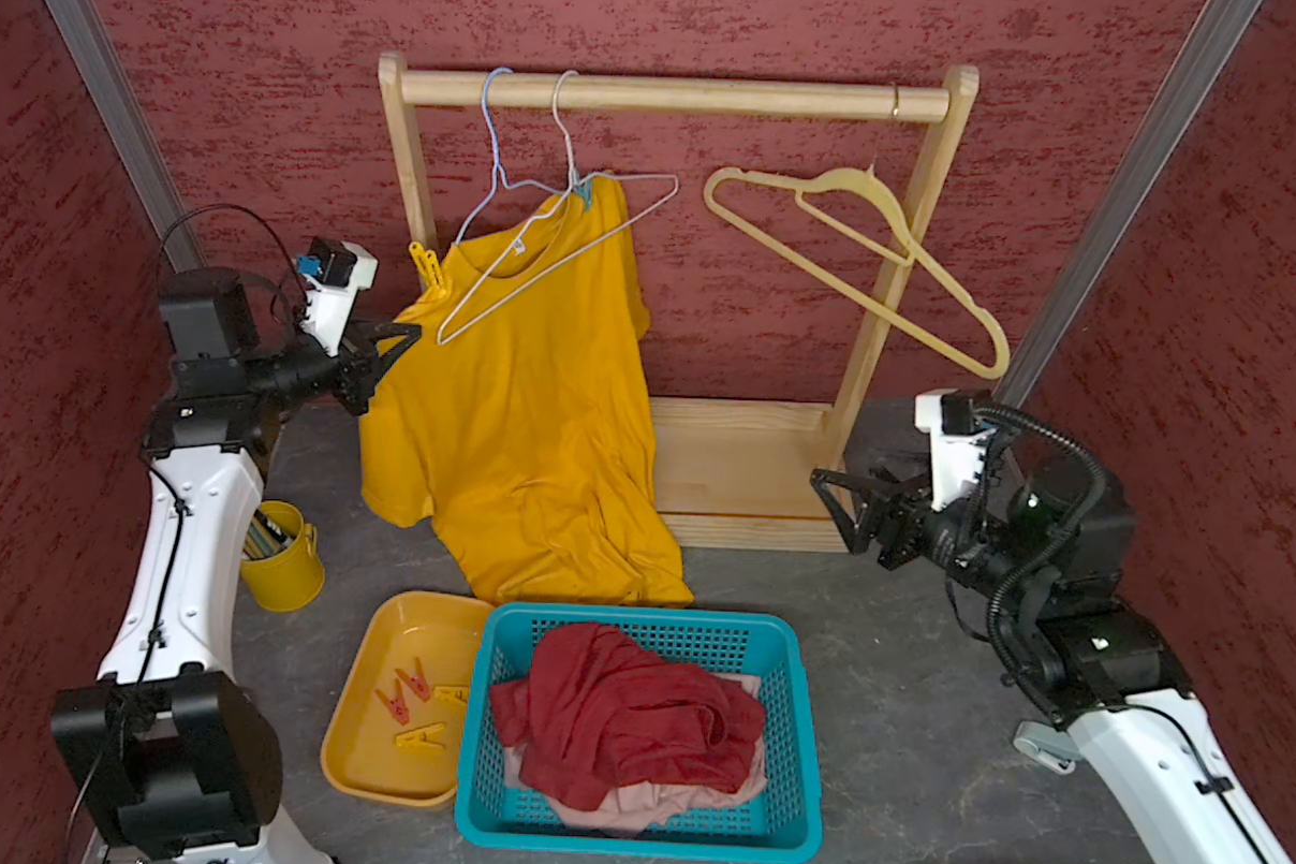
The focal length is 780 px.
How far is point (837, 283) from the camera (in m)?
0.875
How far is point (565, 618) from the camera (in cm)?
88.7
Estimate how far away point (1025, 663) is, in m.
0.528
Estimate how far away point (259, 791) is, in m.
0.478
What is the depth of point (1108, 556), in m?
0.511
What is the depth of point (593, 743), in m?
0.756
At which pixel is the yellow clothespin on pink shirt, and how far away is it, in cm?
(418, 735), 88.5 cm
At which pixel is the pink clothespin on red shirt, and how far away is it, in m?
(420, 684), 0.924 m
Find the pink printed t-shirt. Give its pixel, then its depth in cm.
(642, 807), 80.3 cm
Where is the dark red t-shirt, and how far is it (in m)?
(595, 719), 0.765 m
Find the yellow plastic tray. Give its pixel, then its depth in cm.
(395, 736), 88.1 cm
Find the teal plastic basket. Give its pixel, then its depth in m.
(770, 824), 0.825 m
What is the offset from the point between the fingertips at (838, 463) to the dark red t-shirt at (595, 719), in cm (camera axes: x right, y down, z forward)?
-21.8, 25.1, 6.8
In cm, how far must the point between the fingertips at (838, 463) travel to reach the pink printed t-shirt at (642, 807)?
40.6
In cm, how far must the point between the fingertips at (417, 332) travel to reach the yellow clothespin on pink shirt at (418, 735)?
45.4
